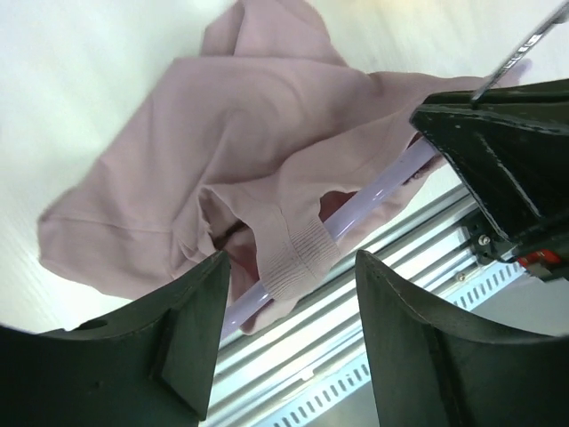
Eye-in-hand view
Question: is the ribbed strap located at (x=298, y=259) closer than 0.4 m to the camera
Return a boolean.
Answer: true

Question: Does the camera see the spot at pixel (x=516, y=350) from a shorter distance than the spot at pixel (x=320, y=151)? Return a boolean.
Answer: true

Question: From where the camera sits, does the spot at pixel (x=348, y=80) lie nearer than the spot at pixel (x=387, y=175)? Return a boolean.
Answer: false

